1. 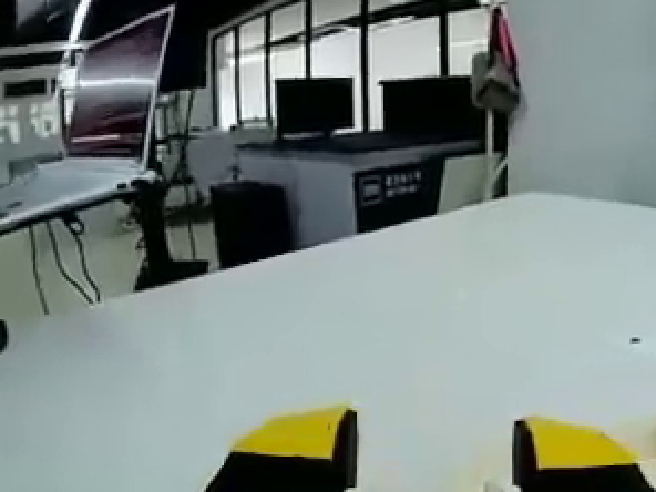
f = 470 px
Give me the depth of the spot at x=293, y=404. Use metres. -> 0.34 m
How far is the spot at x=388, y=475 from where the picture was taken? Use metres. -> 0.26 m
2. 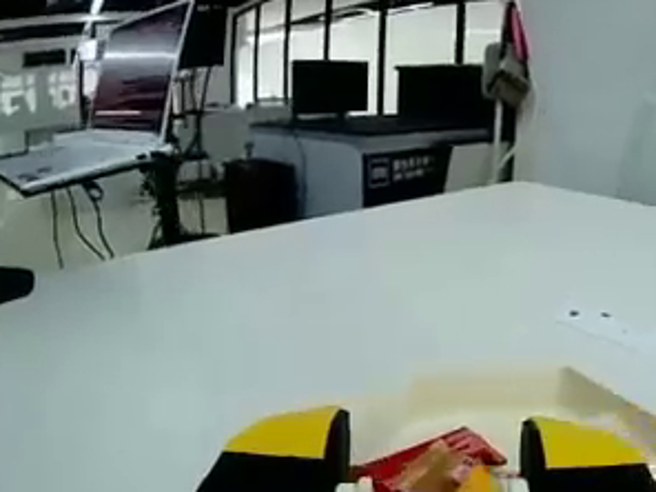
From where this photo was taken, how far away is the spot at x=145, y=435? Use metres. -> 0.29 m
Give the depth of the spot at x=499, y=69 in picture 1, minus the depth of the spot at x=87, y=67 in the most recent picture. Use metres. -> -2.86 m
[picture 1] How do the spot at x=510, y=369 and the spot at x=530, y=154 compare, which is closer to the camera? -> The spot at x=510, y=369
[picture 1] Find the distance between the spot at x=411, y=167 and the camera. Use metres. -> 2.37 m
